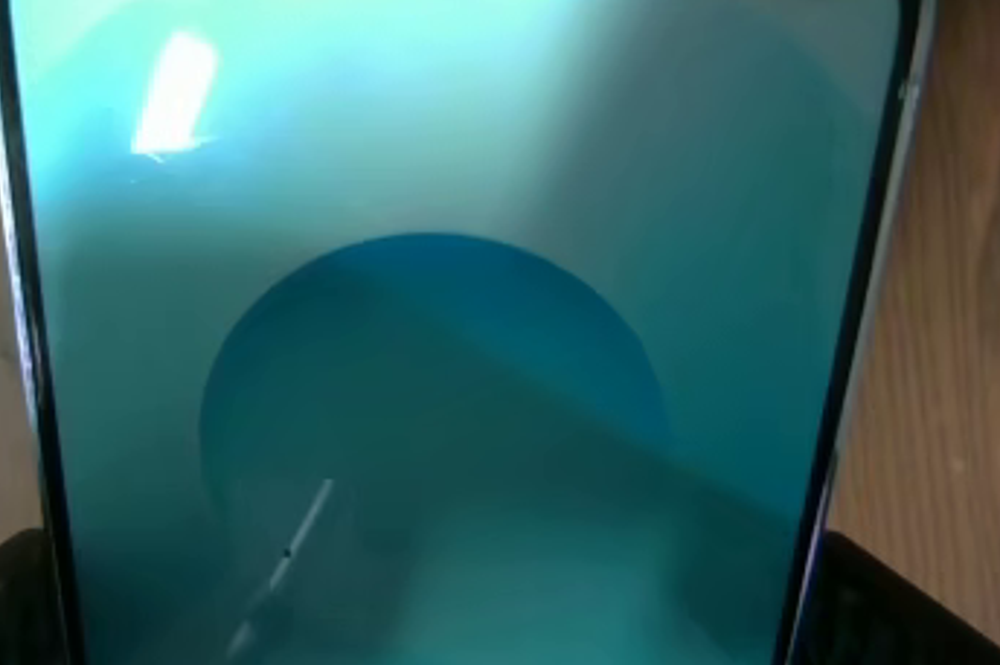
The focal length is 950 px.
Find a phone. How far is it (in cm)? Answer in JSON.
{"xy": [452, 140], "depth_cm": 7.4}
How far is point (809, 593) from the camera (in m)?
0.087
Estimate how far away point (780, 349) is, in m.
0.079
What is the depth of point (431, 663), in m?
0.090
